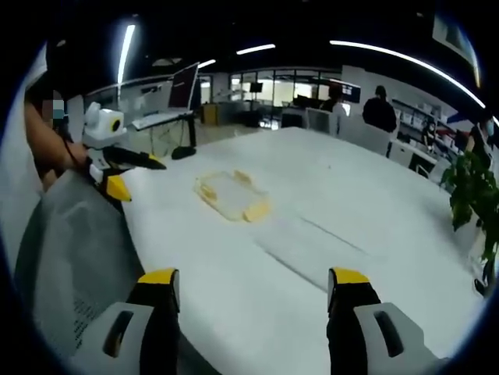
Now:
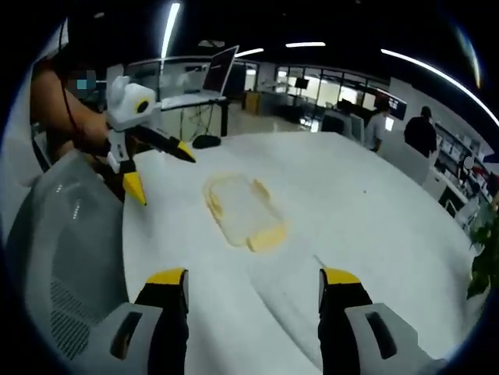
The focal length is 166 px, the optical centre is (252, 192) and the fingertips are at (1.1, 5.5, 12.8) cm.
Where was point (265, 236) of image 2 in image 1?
[255, 210]
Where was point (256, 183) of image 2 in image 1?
[237, 173]
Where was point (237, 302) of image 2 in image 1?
[246, 259]
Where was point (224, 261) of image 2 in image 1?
[227, 232]
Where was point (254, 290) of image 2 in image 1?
[257, 246]
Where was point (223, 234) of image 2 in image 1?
[220, 214]
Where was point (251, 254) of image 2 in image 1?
[247, 224]
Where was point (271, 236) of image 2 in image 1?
[260, 209]
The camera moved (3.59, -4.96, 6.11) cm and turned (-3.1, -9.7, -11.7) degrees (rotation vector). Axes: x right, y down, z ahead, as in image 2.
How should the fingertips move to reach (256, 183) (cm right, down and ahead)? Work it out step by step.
Same point in image 1: (237, 173)
Lens distortion: small
Corrected for the turn = (237, 173) rotated by (3.1, 9.7, 11.7) degrees = (270, 164)
Disparity in y = 164 − 183 = -19 px
Pixels from centre = 164 − 192 = -28 px
Depth = (focal length × move down − pixels from centre × move ahead) ÷ disparity = (166 × (-4.96) − (-28) × 6.11) ÷ (-19) = (-823.36 − (-171.08)) ÷ (-19) = -652.28 ÷ (-19) = 34.3 cm
Right of the camera = (x − centre x) × depth ÷ focal length = (256 − 252) × 34.3 ÷ 166 = 0.8 cm
Down from the camera = (y − centre y) × depth ÷ focal length = (183 − 192) × 34.3 ÷ 166 = -1.9 cm
From the fingertips = (right, down, depth) − fingertips = (0.8, -1.9, 34.3) − (1.1, 5.5, 12.8) = (-0.3, -7.4, 21.5) cm
Between the fingers? no
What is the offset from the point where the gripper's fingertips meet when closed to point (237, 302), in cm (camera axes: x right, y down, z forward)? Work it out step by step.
Same point in image 1: (246, 259)
Lens distortion: too large to triangulate
Estimated depth ≈ 17.6 cm
Right of the camera ≈ -1.9 cm
Down from the camera ≈ 14.0 cm
From the fingertips = (right, down, depth) − fingertips = (-1.9, 14.0, 17.6) − (1.1, 5.5, 12.8) = (-3.0, 8.5, 4.8) cm
Between the fingers? no
